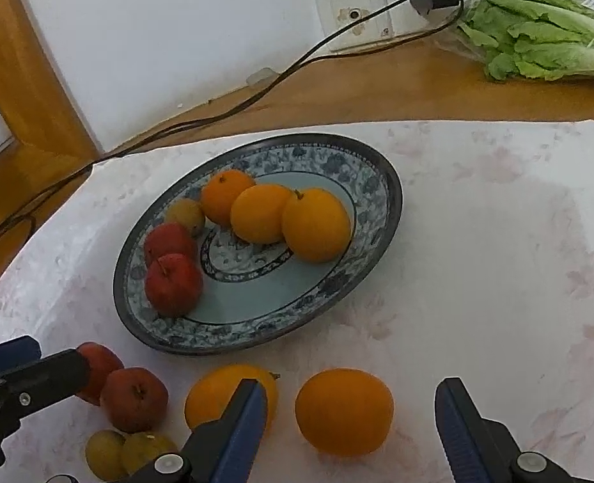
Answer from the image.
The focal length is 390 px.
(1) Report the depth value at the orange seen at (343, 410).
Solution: The camera is 11.8 cm from the orange seen at (343, 410).
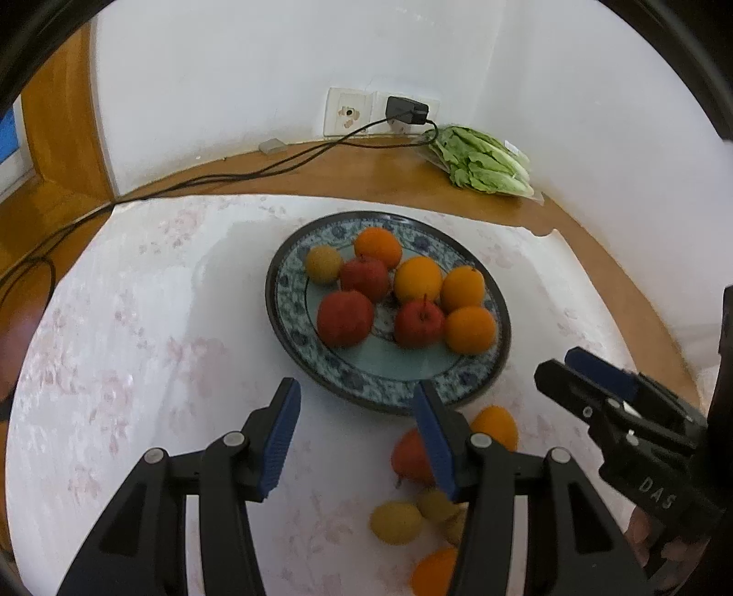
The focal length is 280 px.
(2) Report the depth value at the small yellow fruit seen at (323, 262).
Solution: The camera is 17.7 cm from the small yellow fruit seen at (323, 262).
